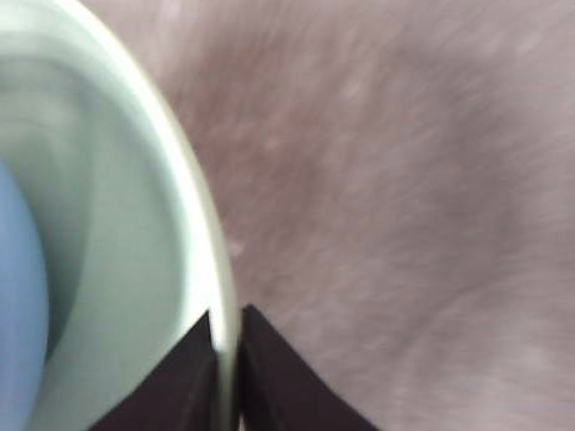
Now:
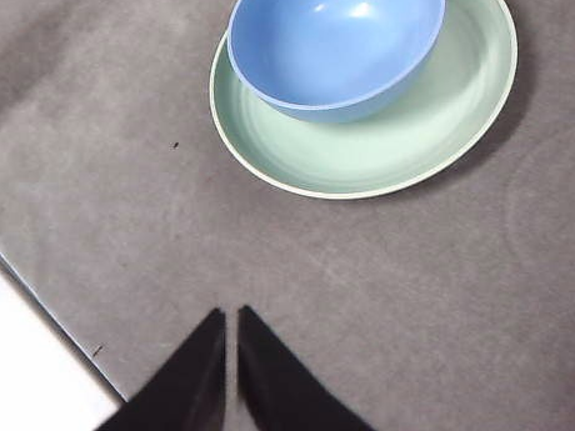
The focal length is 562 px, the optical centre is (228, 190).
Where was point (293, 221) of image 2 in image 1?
out of view
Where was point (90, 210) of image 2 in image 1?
out of view
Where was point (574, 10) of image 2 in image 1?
[384, 109]
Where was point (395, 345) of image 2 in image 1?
out of view
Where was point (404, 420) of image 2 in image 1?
out of view
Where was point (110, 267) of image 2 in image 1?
out of view
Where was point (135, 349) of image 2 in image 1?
out of view
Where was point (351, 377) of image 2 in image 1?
out of view
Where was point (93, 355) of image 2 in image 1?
out of view
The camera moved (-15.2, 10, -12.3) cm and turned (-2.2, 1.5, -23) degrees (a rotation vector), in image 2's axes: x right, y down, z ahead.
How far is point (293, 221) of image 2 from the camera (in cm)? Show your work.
Same point in image 1: out of view, so can't triangulate
Depth by eye: about 37.3 cm
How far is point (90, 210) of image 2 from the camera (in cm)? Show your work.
Same point in image 1: out of view, so can't triangulate
Depth by eye: about 43.0 cm
